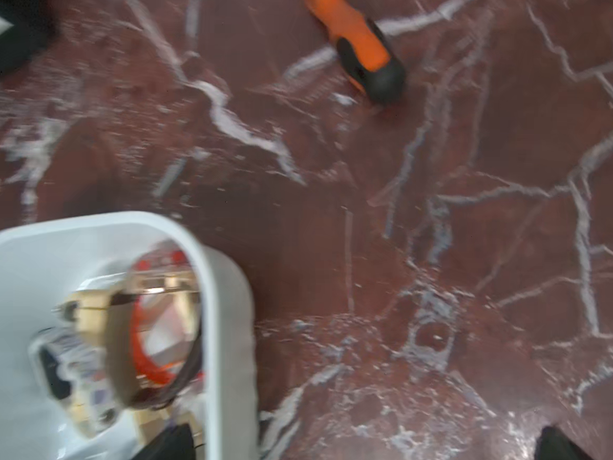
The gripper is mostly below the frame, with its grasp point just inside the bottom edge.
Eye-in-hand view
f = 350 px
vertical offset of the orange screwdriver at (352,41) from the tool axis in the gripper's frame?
up by 3.7 inches
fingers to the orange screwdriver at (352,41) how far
around 7.7 inches
